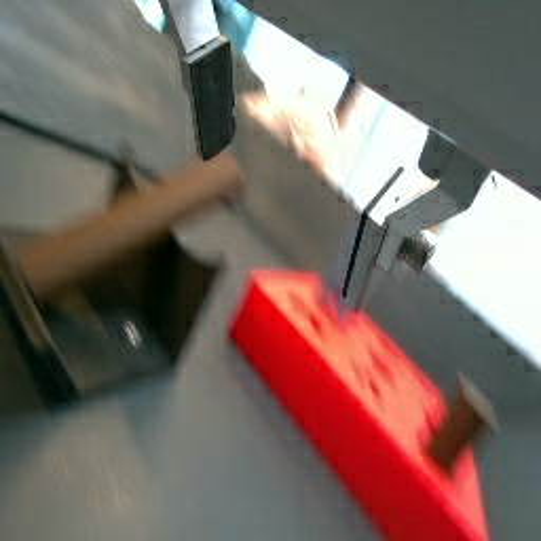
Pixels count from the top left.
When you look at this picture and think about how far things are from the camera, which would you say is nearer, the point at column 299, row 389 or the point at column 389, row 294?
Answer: The point at column 299, row 389.
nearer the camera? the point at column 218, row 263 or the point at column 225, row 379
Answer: The point at column 218, row 263.
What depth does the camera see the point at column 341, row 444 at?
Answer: Roughly 10.3 inches.
